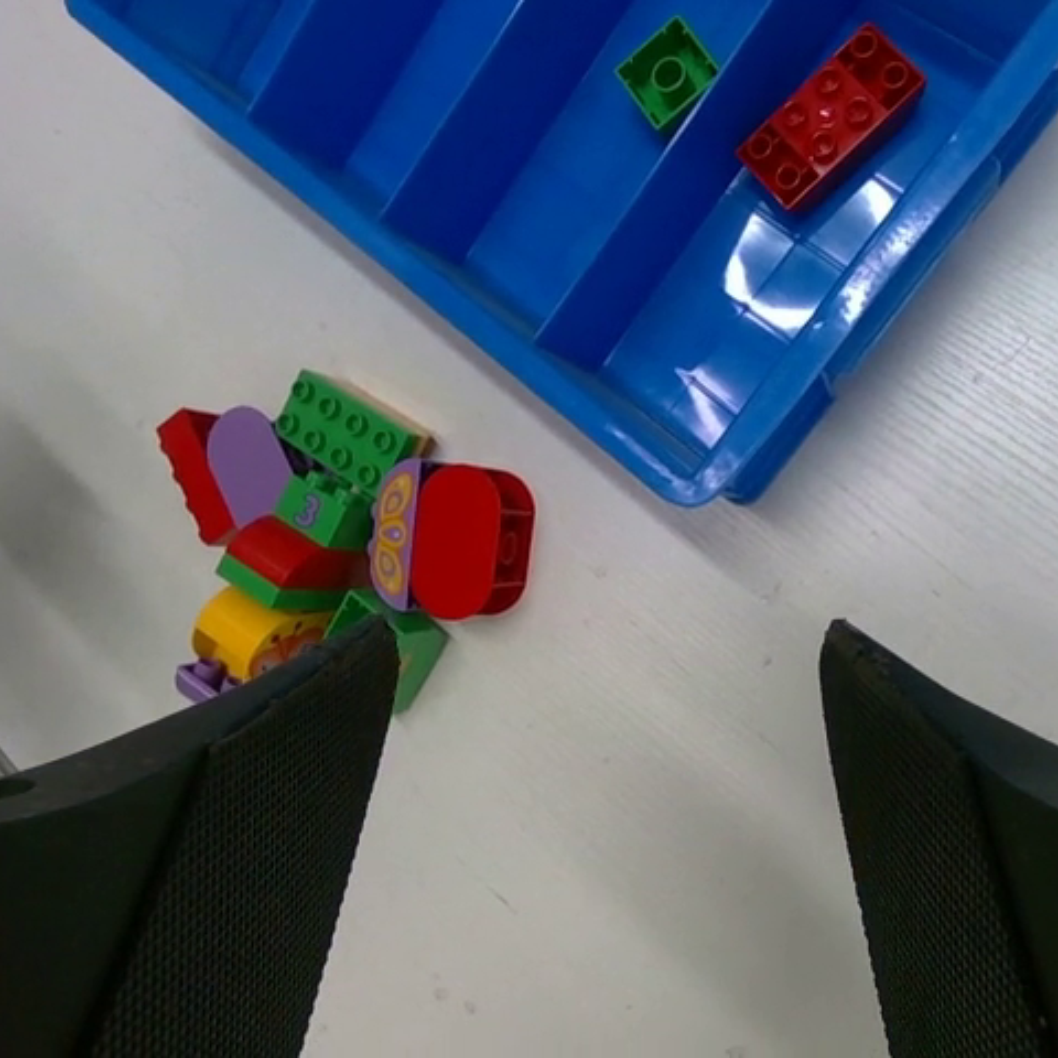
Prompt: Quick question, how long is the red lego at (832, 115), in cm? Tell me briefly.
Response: I'd guess 6.4 centimetres.

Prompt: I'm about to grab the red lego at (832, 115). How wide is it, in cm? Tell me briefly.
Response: 3.4 centimetres or so.

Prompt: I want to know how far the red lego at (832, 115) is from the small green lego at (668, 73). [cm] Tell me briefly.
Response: Straight line: 6.8 centimetres.

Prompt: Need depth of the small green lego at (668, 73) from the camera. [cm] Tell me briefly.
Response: About 32.9 centimetres from the camera.

